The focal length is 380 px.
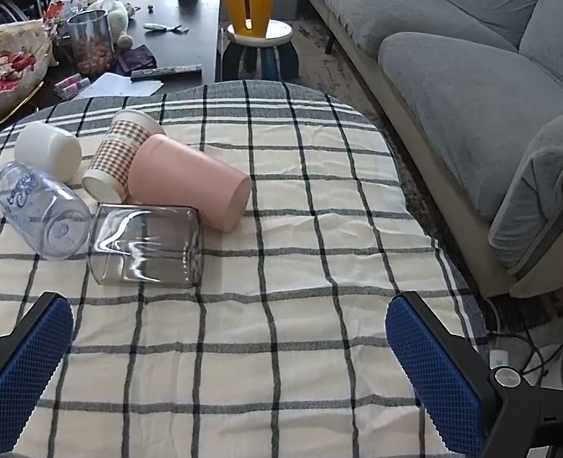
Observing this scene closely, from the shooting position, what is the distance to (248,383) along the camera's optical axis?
283mm

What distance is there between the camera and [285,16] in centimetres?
213.5

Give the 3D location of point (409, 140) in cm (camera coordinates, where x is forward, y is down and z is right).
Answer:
(103.8, -24.2, 37.2)

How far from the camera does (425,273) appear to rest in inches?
14.15

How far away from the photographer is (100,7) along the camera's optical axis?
0.881 metres

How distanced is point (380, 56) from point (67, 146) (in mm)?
1010

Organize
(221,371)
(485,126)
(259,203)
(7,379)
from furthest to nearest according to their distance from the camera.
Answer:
(485,126)
(259,203)
(221,371)
(7,379)

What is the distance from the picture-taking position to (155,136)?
35.9 cm

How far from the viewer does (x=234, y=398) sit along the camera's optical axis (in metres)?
0.273

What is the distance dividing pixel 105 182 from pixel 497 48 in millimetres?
1280

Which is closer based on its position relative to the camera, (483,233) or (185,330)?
(185,330)

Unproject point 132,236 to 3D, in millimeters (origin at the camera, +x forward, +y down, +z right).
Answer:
(307, 8, -125)

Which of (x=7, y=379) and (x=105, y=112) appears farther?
(x=105, y=112)

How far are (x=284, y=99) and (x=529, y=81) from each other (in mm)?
820

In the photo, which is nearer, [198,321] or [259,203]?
[198,321]

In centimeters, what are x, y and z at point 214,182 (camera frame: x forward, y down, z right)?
(34.1, -4.2, -6.0)

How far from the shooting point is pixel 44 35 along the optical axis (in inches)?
25.56

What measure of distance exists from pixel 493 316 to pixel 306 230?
2.375ft

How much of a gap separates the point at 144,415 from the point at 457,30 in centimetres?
143.0

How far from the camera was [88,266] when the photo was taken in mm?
336

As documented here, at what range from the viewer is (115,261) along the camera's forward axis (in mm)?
320

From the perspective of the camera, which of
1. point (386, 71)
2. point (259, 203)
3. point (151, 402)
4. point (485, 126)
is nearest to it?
point (151, 402)

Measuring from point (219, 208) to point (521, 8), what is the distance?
149.3 cm
